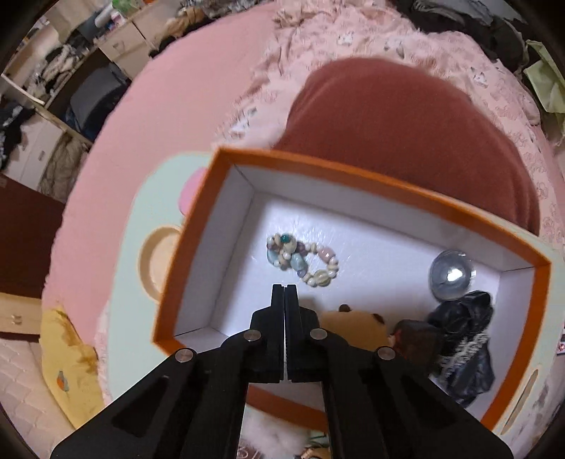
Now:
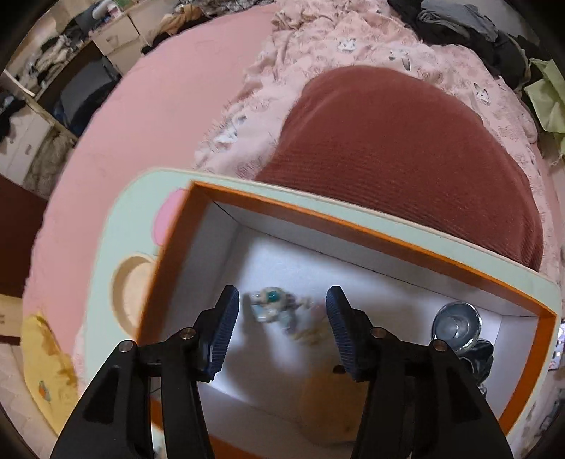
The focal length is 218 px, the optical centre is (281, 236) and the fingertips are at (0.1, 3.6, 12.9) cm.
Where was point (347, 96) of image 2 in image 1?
[344, 82]
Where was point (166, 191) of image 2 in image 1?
[189, 170]
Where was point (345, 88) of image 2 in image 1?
[342, 75]
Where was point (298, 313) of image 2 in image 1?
[308, 258]
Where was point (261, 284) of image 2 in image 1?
[275, 233]
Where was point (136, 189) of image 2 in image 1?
[161, 171]
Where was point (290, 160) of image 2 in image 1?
[296, 136]
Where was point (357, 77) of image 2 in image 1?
[355, 67]
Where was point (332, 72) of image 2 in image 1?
[331, 64]
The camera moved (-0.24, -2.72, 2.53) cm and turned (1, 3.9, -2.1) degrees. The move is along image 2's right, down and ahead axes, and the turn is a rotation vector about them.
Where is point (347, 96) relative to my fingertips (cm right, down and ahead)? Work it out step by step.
In image 1: (344, 82)
Lens distortion: too large to triangulate
Depth ≈ 13.8 cm
Right of the camera ≈ 5.2 cm
Down from the camera ≈ -10.9 cm
From the fingertips = (right, down, depth) − fingertips = (5.2, -10.9, 13.8) − (0.1, 3.6, 12.9) = (5.1, -14.5, 0.9) cm
Would closing now pinch that exact spot? no
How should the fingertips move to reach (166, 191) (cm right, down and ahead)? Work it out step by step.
In image 1: (189, 170)
Lens distortion: too large to triangulate
Depth ≈ 16.8 cm
Right of the camera ≈ -10.0 cm
Down from the camera ≈ -4.0 cm
From the fingertips = (right, down, depth) − fingertips = (-10.0, -4.0, 16.8) − (0.1, 3.6, 12.9) = (-10.1, -7.6, 3.9) cm
Would closing now pinch that exact spot? no
